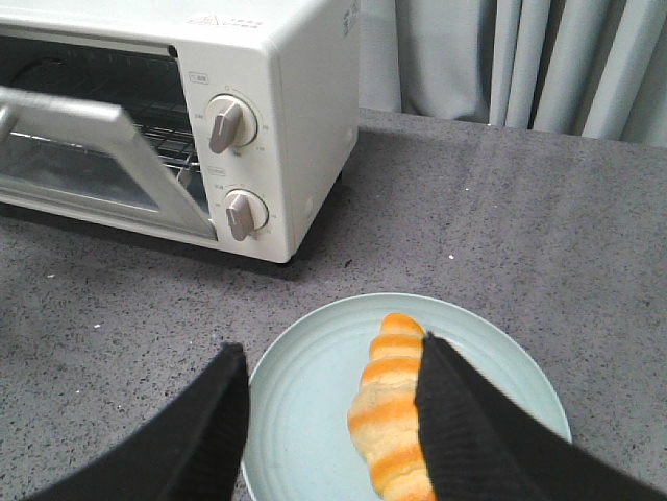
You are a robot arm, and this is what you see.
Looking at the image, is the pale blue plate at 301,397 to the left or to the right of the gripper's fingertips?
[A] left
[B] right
A
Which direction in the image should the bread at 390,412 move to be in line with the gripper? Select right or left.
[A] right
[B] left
B
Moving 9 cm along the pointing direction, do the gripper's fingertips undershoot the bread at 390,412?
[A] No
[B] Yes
B
